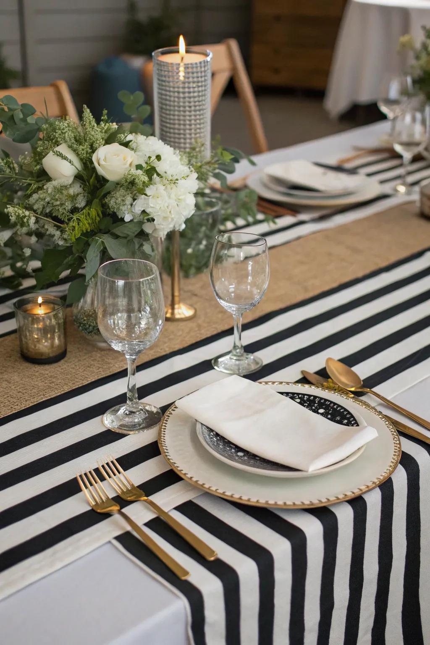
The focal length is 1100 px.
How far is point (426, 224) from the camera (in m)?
2.22
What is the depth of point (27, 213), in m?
1.52
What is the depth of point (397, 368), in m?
1.61
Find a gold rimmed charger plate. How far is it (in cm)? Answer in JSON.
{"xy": [274, 487], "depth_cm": 127.1}
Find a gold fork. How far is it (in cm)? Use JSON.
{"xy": [138, 494], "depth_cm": 127.8}
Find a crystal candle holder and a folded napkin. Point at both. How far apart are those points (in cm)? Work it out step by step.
Crystal candle holder: at (183, 97), depth ≈ 183.6 cm
Folded napkin: at (274, 424), depth ≈ 135.3 cm
Offset in the image plane ≈ 51.6 cm
Depth offset = 183.6 - 135.3 = 48.3 cm
Distance = √(offset in the image plane² + depth offset²) = √(51.6² + 48.3²) = 70.7 cm
